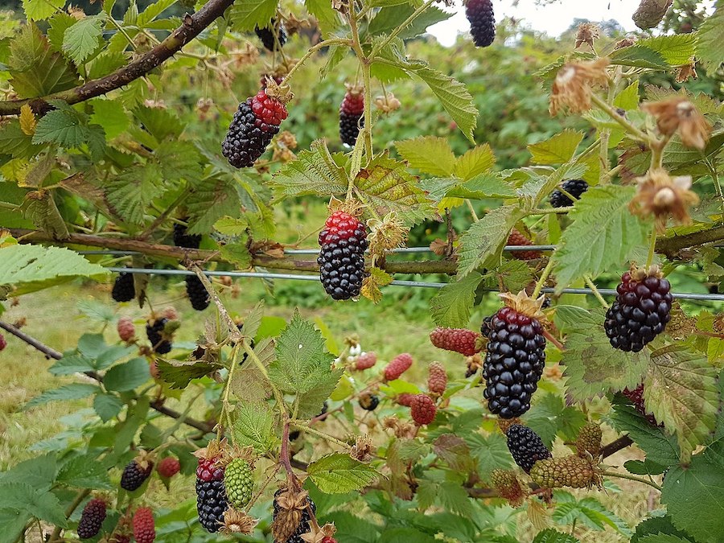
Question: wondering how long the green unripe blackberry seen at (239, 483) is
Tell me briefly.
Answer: It's 0.7 in long.

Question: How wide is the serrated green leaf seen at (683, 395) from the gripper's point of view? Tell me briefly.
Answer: Just about 1.5 in.

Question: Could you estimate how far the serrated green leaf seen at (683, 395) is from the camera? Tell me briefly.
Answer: Estimated at 11.4 in.

